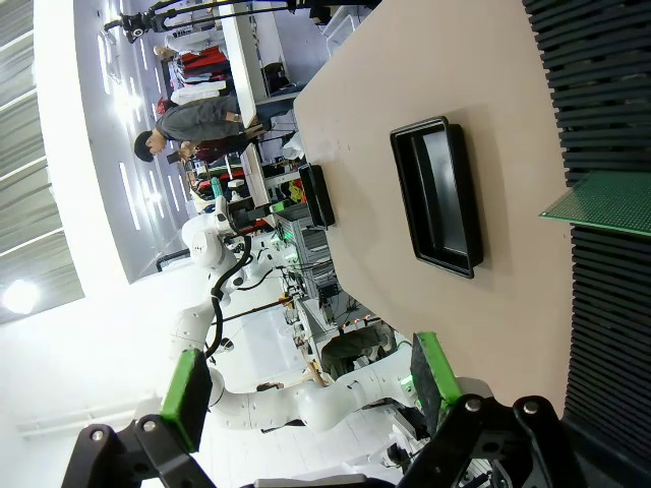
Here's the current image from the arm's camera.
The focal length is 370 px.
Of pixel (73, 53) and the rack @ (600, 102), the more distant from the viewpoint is pixel (73, 53).
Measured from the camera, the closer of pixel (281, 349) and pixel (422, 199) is pixel (422, 199).
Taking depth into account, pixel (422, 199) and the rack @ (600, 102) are 323 mm apart.
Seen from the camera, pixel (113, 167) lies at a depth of 3989 mm.
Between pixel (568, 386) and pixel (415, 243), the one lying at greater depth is pixel (415, 243).
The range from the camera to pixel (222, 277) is 1084 mm.
